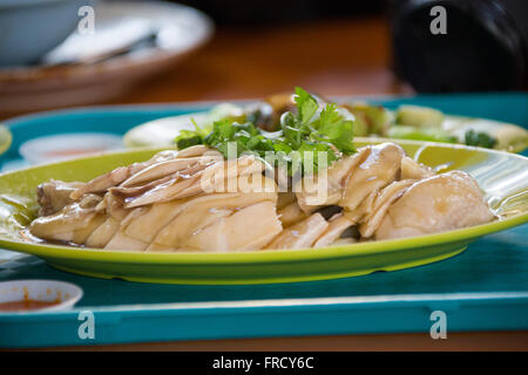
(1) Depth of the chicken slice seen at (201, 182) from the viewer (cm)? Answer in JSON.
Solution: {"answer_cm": 57.8}
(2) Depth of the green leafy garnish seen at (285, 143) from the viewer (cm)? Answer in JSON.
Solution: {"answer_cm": 60.5}
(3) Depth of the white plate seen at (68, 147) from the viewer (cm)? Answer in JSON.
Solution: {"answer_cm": 83.0}
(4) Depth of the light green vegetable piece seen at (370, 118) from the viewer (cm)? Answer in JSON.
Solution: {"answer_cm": 78.7}
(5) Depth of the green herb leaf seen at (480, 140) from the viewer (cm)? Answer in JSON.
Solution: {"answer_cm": 75.0}
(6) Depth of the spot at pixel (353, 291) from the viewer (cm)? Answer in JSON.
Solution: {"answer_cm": 56.4}
